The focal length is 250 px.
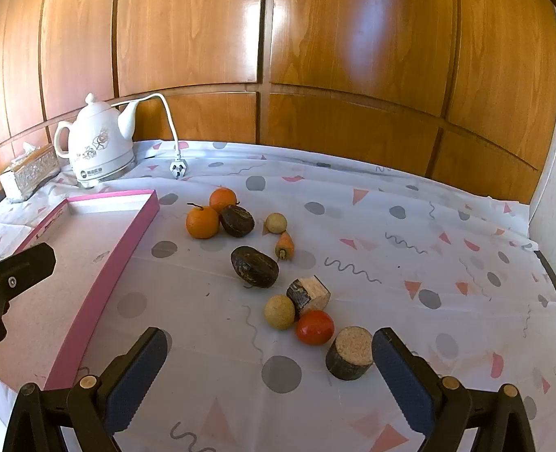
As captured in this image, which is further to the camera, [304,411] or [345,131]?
[345,131]

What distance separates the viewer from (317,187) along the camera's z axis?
381mm

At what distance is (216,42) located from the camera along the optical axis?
1.330ft

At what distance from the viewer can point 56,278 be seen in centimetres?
20.2

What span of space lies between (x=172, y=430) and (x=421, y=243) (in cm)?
36.5

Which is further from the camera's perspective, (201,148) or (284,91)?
(201,148)

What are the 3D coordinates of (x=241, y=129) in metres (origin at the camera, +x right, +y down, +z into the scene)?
(-0.077, -0.209, 0.511)

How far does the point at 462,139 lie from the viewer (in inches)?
16.65

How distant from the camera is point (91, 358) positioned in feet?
0.465

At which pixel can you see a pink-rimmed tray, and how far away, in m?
(112, 263), 0.205 m

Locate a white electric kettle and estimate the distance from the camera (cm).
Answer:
(96, 147), 38.1 cm

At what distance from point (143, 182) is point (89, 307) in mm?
272

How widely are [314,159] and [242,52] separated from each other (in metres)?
0.271

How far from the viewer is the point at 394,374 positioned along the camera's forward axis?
7.6cm

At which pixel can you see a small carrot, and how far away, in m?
[285,245], 0.265 m

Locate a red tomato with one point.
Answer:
(314, 327)

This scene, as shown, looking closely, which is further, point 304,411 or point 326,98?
point 326,98

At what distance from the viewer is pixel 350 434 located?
12.2 cm

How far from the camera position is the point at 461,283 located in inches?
10.13

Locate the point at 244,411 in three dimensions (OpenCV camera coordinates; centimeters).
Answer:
(-2.2, 12.3, 13.4)

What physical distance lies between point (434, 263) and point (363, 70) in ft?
1.216
